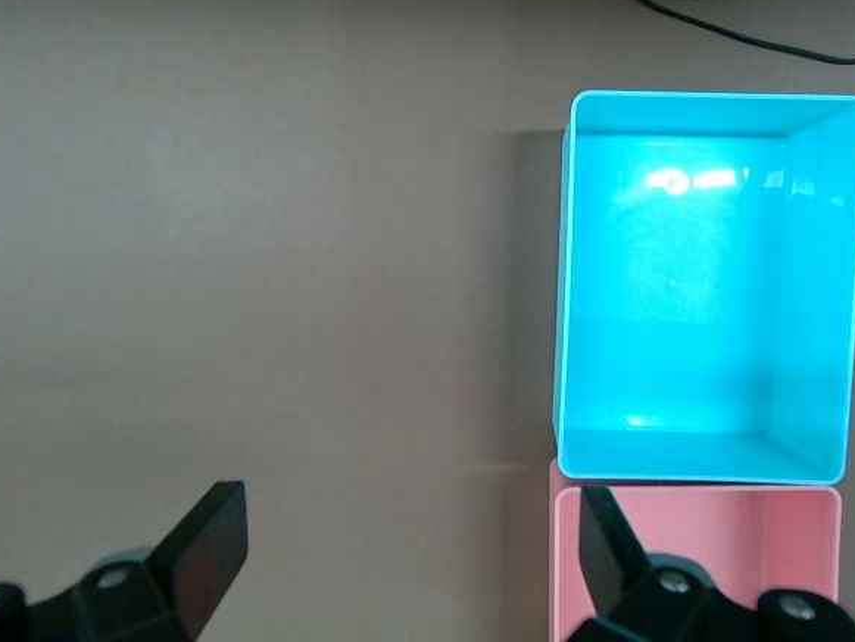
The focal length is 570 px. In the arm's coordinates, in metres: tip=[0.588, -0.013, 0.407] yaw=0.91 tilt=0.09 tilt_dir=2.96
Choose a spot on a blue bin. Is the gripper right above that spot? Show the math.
Blue bin: pixel (562, 304)
Where the gripper would land: (457, 333)
Offset right in the image: about 0.097 m
Offset up in the image: about 0.032 m
Image right, in the arm's axes = (cos(yaw), sin(yaw)) = (cos(0.91), sin(0.91)) = (0.614, 0.790)
Image up, in the arm's axes = (-sin(yaw), cos(yaw)) = (-0.790, 0.614)
Move = offset right * image right + offset up * image up = 0.097 * (0.614, 0.790) + 0.032 * (-0.790, 0.614) = (0.034, 0.096) m
Goal = tip + move = (0.588, -0.013) + (0.034, 0.096) = (0.622, 0.083) m
Distance to move = sqrt(0.034^2 + 0.096^2) = 0.102 m
Lined up (within 0.02 m)? 0.102 >= 0.02, so no
